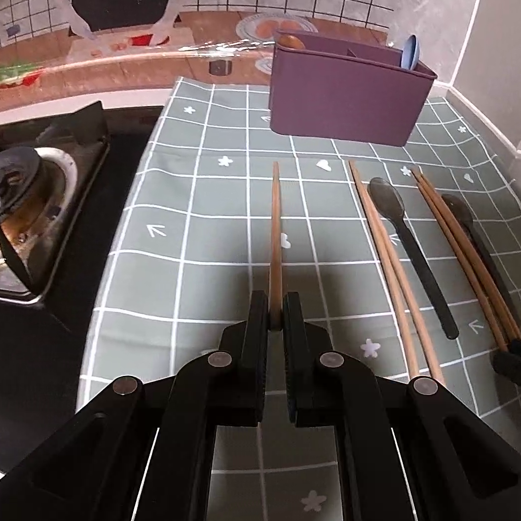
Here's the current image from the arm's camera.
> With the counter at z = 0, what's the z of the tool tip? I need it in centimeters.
6.5 cm
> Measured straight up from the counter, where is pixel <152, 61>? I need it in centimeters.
4.4 cm
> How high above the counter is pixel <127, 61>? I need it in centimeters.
4.7 cm
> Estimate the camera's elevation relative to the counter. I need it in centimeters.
18.3 cm
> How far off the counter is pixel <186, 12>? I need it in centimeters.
11.6 cm
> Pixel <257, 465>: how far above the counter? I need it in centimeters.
0.0 cm
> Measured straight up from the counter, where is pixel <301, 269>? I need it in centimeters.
0.0 cm
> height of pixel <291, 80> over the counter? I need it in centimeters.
6.8 cm
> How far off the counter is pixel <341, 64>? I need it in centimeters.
9.4 cm
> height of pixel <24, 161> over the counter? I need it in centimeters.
3.5 cm
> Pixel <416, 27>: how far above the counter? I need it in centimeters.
13.8 cm
